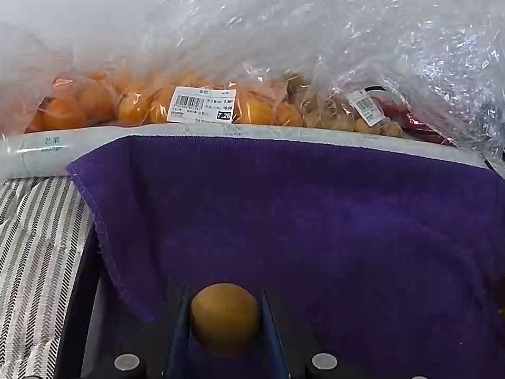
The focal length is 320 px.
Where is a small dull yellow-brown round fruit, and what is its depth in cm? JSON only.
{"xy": [224, 316], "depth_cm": 10.6}
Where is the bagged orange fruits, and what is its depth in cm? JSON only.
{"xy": [86, 102], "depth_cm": 26.6}
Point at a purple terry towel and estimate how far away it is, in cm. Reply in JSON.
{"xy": [335, 221], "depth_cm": 20.0}
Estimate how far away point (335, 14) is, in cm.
27.8
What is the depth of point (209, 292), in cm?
11.3
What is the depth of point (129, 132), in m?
0.207
